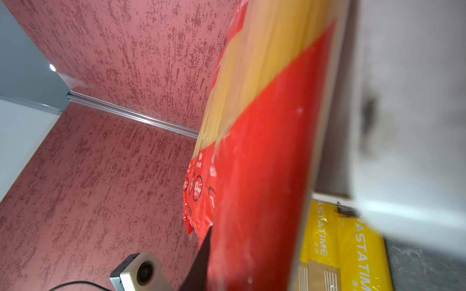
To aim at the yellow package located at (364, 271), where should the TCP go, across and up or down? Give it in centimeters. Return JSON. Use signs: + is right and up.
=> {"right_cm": 24.0, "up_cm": -23.4}
